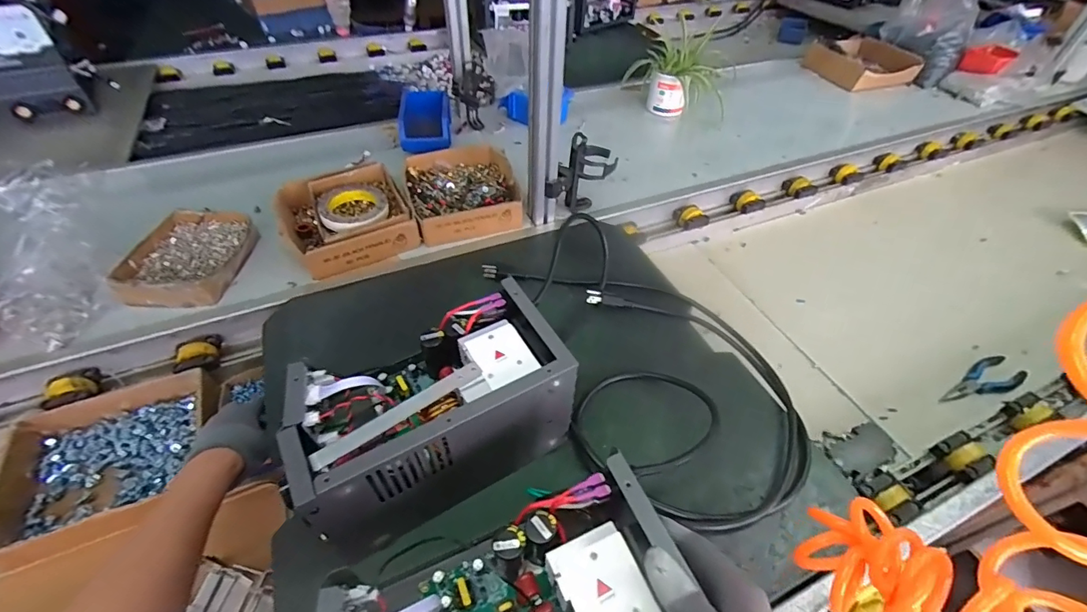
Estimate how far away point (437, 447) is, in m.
0.399
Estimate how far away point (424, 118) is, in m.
0.933
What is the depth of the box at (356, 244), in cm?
77.2
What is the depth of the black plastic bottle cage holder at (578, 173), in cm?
80.1
